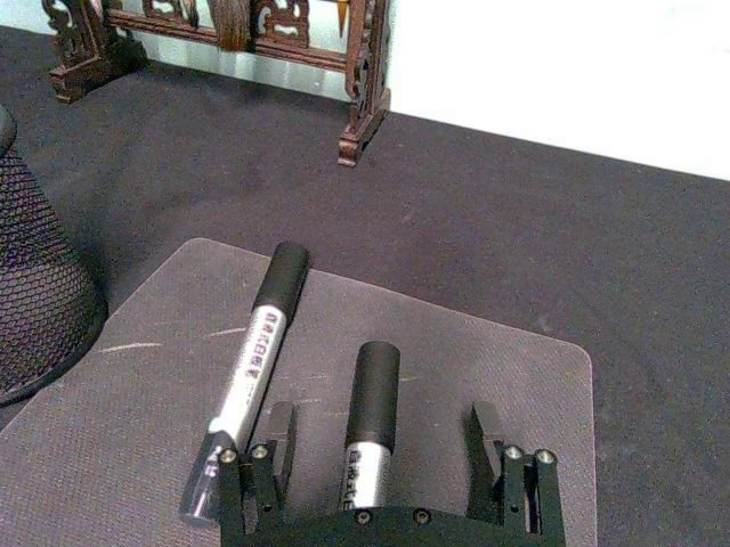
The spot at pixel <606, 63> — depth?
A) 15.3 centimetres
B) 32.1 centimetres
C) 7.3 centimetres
B
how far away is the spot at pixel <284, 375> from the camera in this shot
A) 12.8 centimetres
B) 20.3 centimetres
B
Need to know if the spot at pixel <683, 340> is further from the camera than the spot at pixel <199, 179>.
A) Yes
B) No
B
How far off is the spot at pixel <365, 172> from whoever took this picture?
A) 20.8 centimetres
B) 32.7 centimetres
B
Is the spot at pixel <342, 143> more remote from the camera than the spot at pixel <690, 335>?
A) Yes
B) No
A
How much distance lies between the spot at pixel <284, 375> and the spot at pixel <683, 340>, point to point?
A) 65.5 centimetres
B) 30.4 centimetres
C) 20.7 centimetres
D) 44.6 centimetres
C
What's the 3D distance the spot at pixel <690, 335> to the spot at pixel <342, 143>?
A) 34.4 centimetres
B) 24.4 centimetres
B
